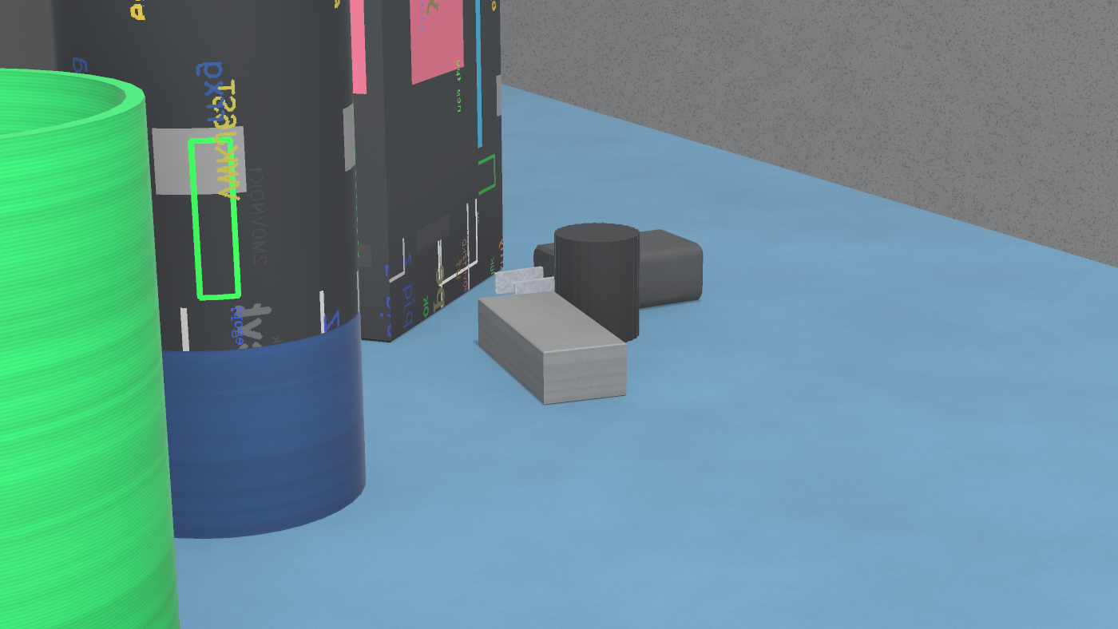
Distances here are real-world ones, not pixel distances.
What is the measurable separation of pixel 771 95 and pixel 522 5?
48.8 cm

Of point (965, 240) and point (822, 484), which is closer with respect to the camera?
point (822, 484)

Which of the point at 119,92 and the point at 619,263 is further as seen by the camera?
the point at 619,263

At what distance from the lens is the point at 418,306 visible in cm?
52.2

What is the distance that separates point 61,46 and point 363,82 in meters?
0.138

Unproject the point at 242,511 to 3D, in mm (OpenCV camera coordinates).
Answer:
(-65, 40, 371)

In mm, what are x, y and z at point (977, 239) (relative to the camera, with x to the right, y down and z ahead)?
(143, -26, 624)

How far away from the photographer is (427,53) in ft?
1.680

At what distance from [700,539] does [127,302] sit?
13.4cm

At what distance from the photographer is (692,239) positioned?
0.624 metres

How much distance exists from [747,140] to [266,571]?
2.718 metres

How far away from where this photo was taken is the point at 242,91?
34.9cm

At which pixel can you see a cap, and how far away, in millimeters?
(600, 274), 497 millimeters

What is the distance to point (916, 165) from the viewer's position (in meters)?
2.891

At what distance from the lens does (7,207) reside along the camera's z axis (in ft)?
0.875

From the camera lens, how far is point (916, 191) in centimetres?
290.1

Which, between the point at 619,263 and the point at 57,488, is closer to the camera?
the point at 57,488

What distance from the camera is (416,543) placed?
1.210ft
